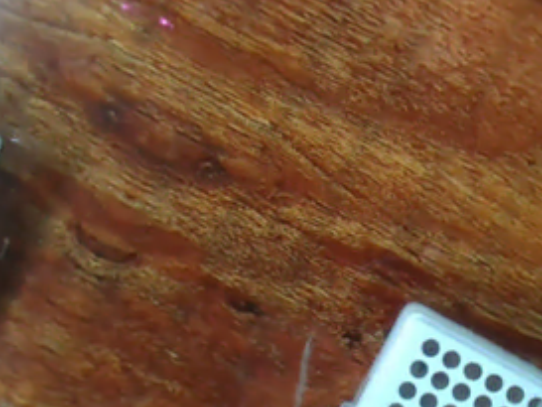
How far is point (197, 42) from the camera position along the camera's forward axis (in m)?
0.46

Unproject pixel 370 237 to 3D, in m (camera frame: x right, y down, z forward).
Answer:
(0.049, 0.017, 0.444)

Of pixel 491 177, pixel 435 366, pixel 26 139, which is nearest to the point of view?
pixel 435 366

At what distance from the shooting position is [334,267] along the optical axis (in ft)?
1.46

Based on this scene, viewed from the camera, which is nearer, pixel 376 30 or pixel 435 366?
pixel 435 366

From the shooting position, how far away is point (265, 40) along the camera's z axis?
0.45m

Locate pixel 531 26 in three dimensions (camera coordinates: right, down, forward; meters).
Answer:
(0.128, -0.088, 0.436)

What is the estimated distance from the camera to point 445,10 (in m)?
0.44

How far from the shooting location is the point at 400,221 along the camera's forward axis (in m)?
0.44

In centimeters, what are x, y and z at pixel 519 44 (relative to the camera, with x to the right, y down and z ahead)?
(12.2, -7.9, 43.7)

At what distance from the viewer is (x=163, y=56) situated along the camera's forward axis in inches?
18.15

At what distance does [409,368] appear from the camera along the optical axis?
383mm

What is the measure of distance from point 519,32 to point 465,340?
6.25 inches

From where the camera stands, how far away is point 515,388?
37.7 centimetres

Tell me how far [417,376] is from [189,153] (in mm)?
162

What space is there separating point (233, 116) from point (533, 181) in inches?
6.02

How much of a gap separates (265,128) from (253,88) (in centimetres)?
2.1

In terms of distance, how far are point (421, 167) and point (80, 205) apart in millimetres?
171

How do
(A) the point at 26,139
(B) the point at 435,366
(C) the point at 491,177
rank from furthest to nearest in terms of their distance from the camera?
(A) the point at 26,139 → (C) the point at 491,177 → (B) the point at 435,366

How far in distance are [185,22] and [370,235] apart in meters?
0.14

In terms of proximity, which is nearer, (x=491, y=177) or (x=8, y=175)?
(x=491, y=177)

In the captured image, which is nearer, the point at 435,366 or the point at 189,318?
the point at 435,366

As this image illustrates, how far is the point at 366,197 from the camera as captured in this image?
1.460 feet
